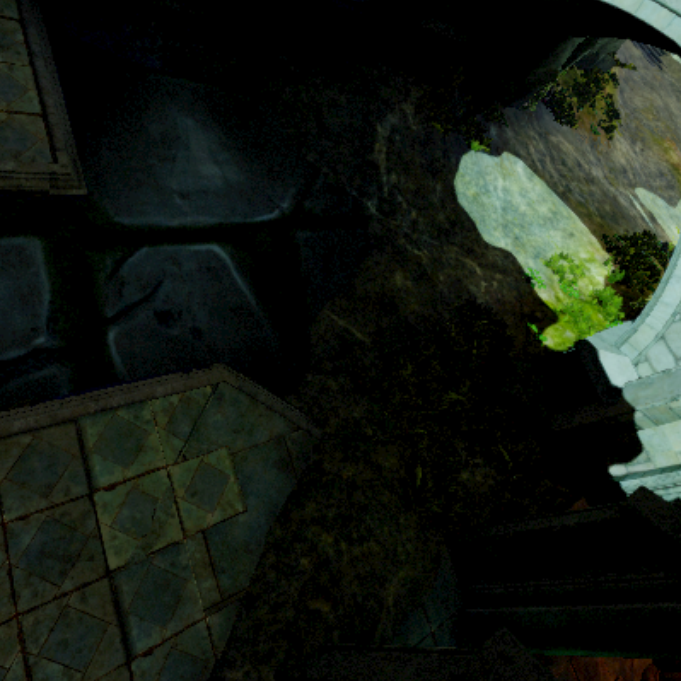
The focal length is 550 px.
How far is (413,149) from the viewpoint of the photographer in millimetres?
11685

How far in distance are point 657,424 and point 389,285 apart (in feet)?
16.9

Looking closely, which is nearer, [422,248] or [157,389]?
[157,389]

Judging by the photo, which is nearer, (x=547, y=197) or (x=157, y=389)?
(x=157, y=389)

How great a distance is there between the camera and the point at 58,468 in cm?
598

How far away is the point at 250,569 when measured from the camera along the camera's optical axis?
6.79m

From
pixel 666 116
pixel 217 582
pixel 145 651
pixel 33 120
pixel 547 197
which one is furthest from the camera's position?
pixel 666 116

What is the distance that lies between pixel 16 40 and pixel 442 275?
813 cm

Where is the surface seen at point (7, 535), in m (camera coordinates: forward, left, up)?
(5.60, 3.09, -1.75)

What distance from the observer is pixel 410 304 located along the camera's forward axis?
1026 centimetres

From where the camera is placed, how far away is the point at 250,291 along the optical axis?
8.45m

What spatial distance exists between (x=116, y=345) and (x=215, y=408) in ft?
4.77

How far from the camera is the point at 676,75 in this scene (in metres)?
31.1

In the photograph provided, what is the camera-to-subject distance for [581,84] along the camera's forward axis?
20104 millimetres

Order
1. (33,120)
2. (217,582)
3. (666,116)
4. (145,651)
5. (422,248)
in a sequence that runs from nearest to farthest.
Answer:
(145,651), (217,582), (33,120), (422,248), (666,116)

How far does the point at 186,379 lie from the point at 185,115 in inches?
183

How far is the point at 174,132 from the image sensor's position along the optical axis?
28.2 feet

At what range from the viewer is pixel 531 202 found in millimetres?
14270

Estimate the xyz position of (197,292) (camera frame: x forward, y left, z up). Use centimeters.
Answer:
(791, 203, 75)

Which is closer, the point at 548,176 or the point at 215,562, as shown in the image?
the point at 215,562

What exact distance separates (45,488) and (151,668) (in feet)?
6.63

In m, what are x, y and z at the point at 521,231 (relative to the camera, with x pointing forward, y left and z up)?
(13.55, -4.67, 2.88)

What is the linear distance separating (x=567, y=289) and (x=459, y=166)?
157 inches
